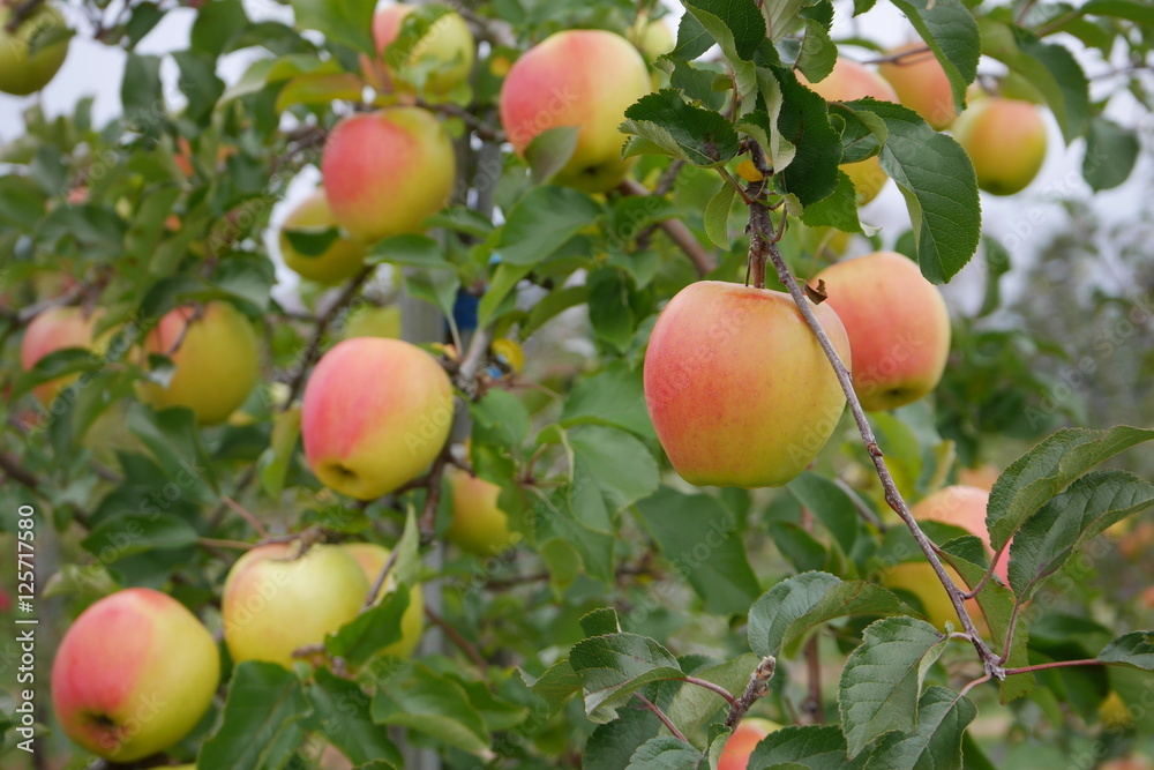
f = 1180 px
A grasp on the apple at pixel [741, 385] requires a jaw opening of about 8.1 centimetres.
